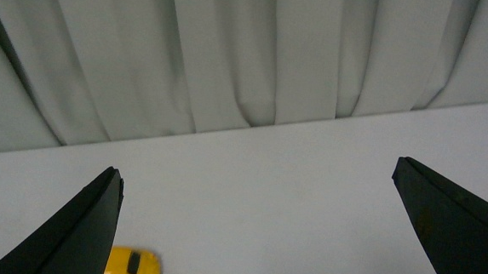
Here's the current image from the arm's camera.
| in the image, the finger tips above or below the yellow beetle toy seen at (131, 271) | above |
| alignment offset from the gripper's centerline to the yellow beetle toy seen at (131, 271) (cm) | 9.2 left, 25.2 down |
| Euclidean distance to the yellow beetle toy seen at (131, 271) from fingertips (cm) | 29.6 |
